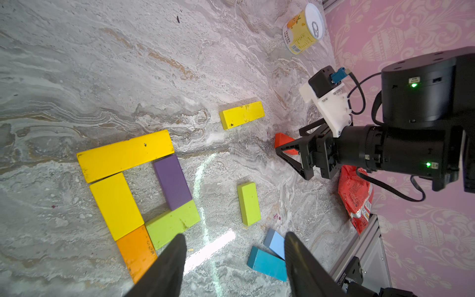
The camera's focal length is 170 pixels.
<question>Can the hand, opened 1.3 cm, get around the skewed lime green block near column 246, row 189?</question>
<answer>No</answer>
<question>Please estimate the real-world length of the purple block near column 167, row 167, taking its longest visible dimension. No need to be exact.</question>
<answer>Approximately 6 cm</answer>
<question>What gripper opening do I need for the purple block near column 167, row 167? No need to be exact.</question>
<answer>Approximately 3 cm</answer>
<question>Need the closer of the long yellow block near column 104, row 161 and the purple block near column 167, row 167 to the camera.</question>
<answer>The long yellow block</answer>
<question>If you measured straight from the skewed lime green block near column 246, row 189 to the purple block near column 167, row 167 with a ruler, what would you get? No need to be exact.</question>
<answer>Approximately 13 cm</answer>
<question>I'd like to know the distance between the short yellow block near column 111, row 191 and the long yellow block near column 104, row 161. No need to be exact.</question>
<answer>Approximately 3 cm</answer>
<question>Whats the length of the short yellow block near column 111, row 191
No need to be exact.</question>
<answer>Approximately 6 cm</answer>
